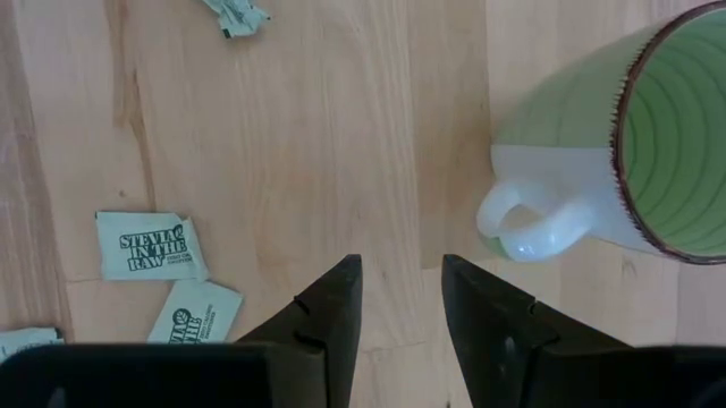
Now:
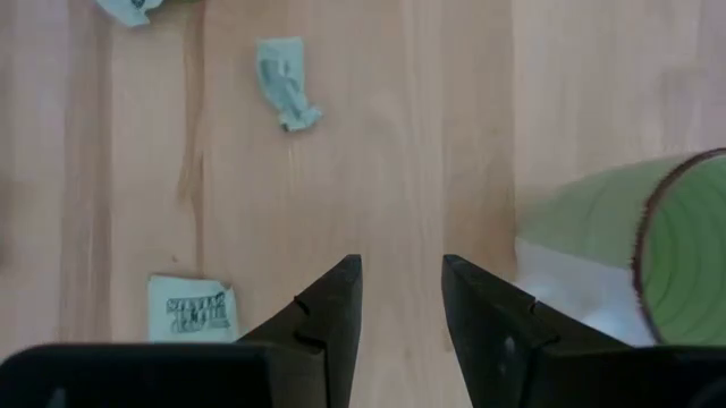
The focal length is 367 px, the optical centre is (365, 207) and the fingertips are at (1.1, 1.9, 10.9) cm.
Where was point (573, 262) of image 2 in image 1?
[550, 155]
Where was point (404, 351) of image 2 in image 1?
[380, 273]
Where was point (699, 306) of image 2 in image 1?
[683, 190]
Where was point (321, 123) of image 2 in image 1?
[269, 28]
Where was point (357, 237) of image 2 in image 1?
[323, 164]
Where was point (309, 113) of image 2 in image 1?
[252, 15]
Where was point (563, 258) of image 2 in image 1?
[540, 153]
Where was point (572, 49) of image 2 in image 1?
out of view
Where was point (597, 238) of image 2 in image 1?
[575, 123]
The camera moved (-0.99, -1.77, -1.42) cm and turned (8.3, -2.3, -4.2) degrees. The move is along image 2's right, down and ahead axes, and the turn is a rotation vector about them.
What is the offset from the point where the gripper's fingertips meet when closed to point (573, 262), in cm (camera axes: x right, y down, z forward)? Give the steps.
In image 1: (550, 155)
Lens distortion: small
Corrected for the turn = (550, 155) rotated by (-8.3, 2.3, 4.2) degrees = (569, 222)
Disparity in y = 222 - 262 = -40 px
Pixels from centre = 222 - 207 = 15 px
Depth = (focal length * move down - pixels from centre * move ahead) / disparity = (367 * (-1.77) - 15 * (-1.42)) / (-40) = (-649.59 - (-21.3)) / (-40) = -628.29 / (-40) = 15.7 cm
Right of the camera = (x - centre x) * depth / focal length = (573 - 365) * 15.7 / 367 = 8.9 cm
Down from the camera = (y - centre y) * depth / focal length = (262 - 207) * 15.7 / 367 = 2.4 cm
Offset = (right, down, depth) - fingertips = (8.9, 2.4, 15.7) - (1.1, 1.9, 10.9) = (7.8, 0.5, 4.8) cm
Between the fingers? no
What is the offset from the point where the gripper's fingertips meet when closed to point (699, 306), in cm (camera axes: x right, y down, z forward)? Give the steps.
In image 1: (683, 190)
Lens distortion: small
Corrected for the turn = (683, 190) rotated by (-8.3, 2.3, 4.2) degrees = (711, 269)
Disparity in y = 269 - 306 = -37 px
Pixels from centre = 269 - 207 = 62 px
Depth = (focal length * move down - pixels from centre * move ahead) / disparity = (367 * (-1.77) - 62 * (-1.42)) / (-37) = (-649.59 - (-88.04)) / (-37) = -561.55 / (-37) = 15.2 cm
Right of the camera ~ 14.0 cm
Down from the camera ~ 4.2 cm
Offset = (right, down, depth) - fingertips = (14.0, 4.2, 15.2) - (1.1, 1.9, 10.9) = (12.9, 2.3, 4.3) cm
Between the fingers? no
